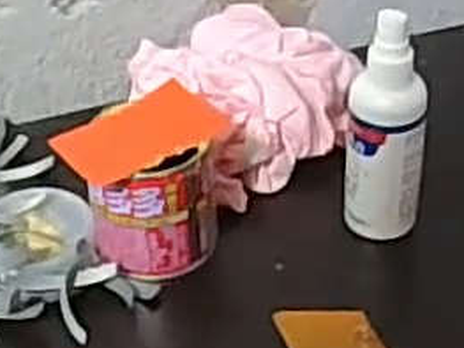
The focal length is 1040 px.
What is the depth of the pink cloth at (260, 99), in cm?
61.7
